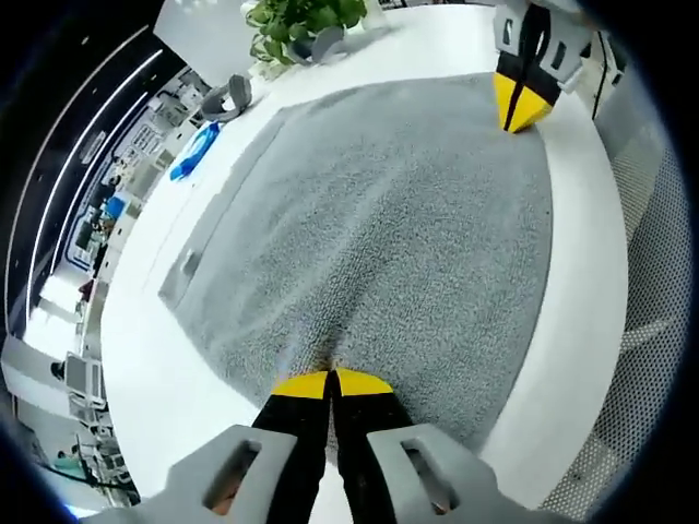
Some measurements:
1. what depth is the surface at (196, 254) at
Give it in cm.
22 cm.
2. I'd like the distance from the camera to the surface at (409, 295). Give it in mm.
116 mm.
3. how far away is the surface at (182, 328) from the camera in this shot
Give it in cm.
20 cm.
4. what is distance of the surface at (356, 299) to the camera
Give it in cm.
13 cm.
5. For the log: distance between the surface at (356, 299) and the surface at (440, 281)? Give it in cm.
5 cm.
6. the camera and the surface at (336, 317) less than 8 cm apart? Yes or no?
No.
